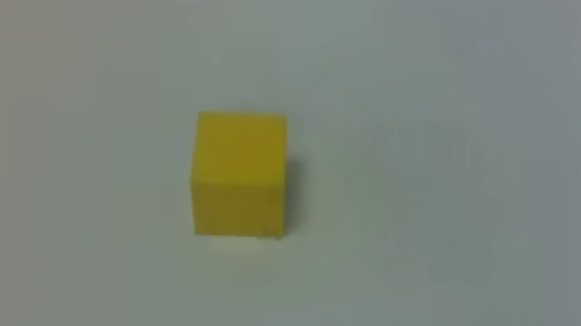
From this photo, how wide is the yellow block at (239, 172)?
The yellow block at (239, 172): about 4.0 centimetres.
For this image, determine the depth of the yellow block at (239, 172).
Roughly 39.4 centimetres.
